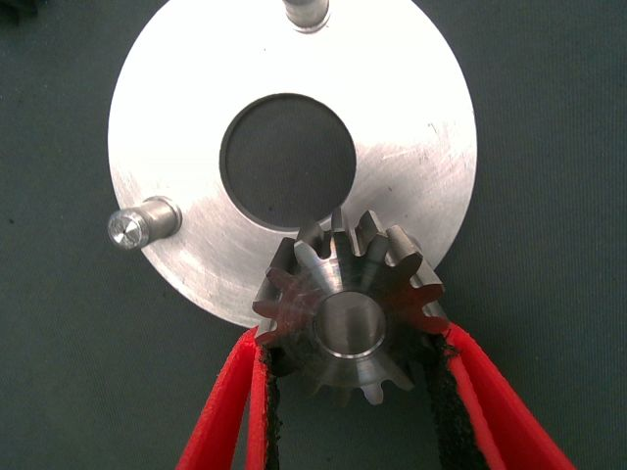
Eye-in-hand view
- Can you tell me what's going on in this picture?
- A gripper with red and black fingers is holding a metal gear over a round metal plate that has pins and a hole in the middle, all on a dark surface.
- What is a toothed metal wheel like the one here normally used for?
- It meshes with other gears to pass on rotation in a machine.
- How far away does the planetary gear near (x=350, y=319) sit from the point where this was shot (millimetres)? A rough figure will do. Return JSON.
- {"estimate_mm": 80}
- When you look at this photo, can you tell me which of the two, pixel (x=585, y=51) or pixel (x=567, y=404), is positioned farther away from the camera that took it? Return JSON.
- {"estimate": "pixel (x=567, y=404)"}
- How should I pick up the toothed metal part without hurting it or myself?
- Grip it firmly, minding the teeth.
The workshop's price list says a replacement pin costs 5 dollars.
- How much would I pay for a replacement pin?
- A replacement pin costs 5 dollars.
